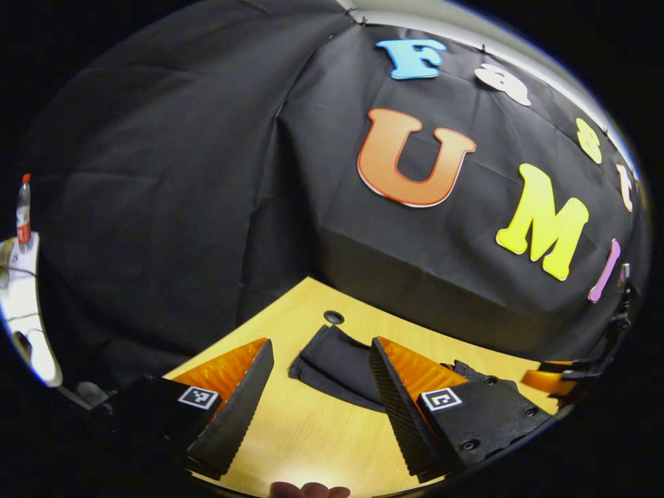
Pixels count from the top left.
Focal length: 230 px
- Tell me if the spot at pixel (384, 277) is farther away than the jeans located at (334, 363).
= yep
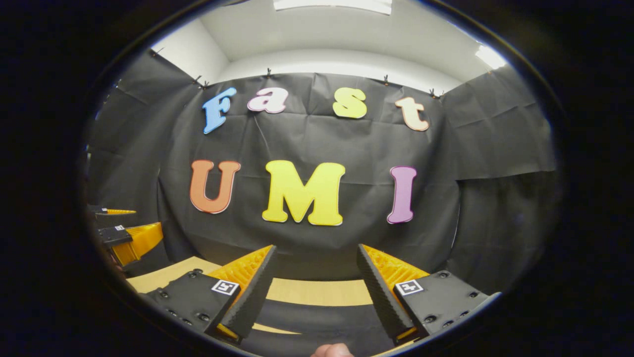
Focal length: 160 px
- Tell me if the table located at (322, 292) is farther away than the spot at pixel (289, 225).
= nope
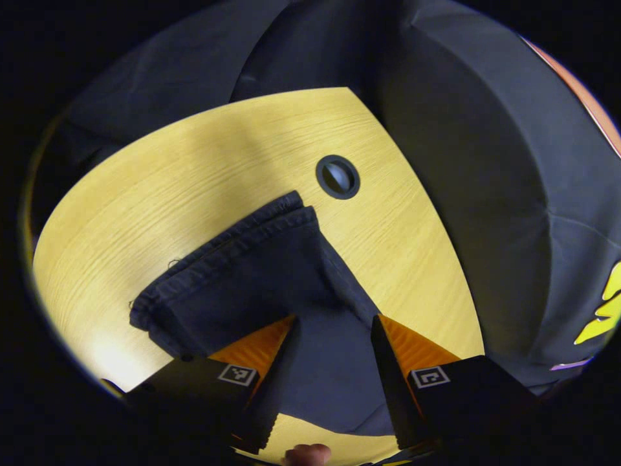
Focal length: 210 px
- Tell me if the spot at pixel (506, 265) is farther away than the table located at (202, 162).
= yep
